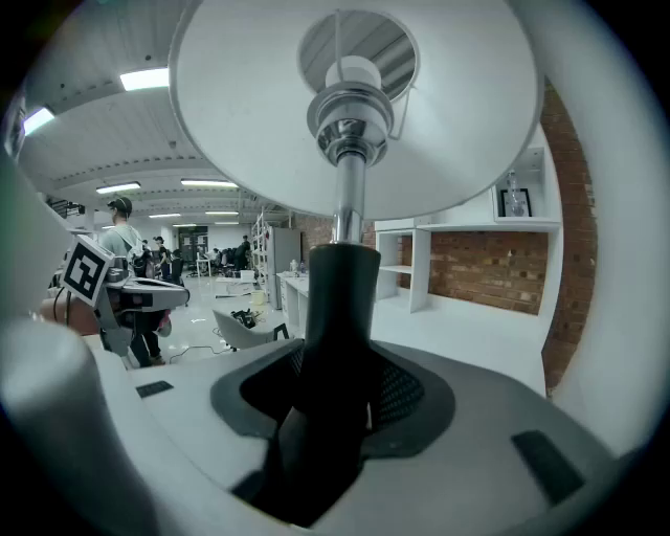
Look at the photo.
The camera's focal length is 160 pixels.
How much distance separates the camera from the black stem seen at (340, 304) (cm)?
8
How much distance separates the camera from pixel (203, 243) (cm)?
426
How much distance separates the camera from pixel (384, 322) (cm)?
80
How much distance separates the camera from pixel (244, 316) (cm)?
207
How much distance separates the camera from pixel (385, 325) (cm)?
77
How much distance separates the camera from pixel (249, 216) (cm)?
431
